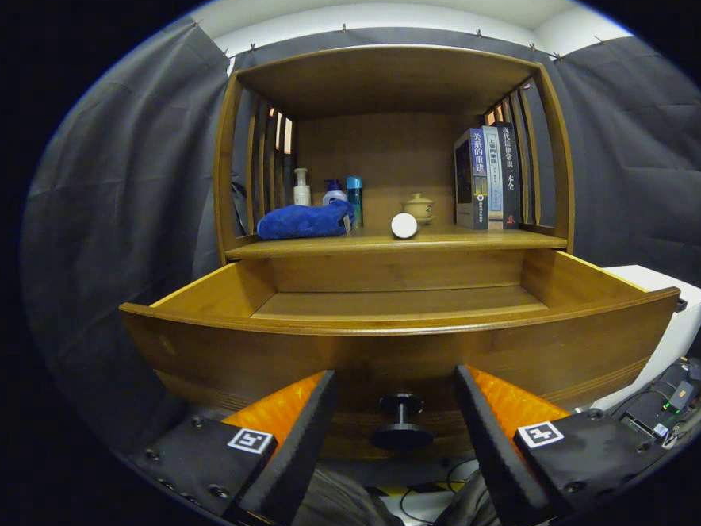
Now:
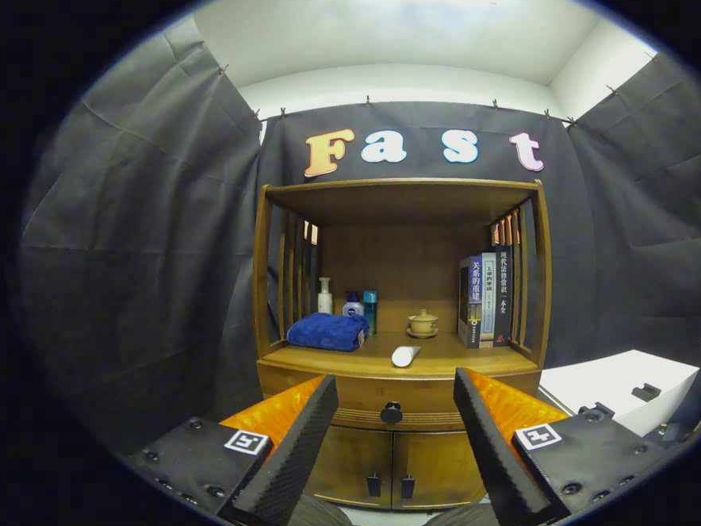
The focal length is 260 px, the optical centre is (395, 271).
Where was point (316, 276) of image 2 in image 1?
[290, 170]
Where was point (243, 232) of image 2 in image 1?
[206, 156]
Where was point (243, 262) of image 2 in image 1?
[208, 188]
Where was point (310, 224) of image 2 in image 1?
[284, 118]
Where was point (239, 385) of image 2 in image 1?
hidden
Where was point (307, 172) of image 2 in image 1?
hidden
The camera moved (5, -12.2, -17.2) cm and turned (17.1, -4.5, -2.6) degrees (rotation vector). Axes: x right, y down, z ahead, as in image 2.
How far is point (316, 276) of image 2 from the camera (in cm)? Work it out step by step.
In image 1: (290, 170)
Lens distortion: too large to triangulate
Estimated depth ≈ 85.0 cm
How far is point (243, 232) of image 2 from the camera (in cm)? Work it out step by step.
In image 1: (206, 156)
Lens distortion: too large to triangulate
Estimated depth ≈ 126.9 cm
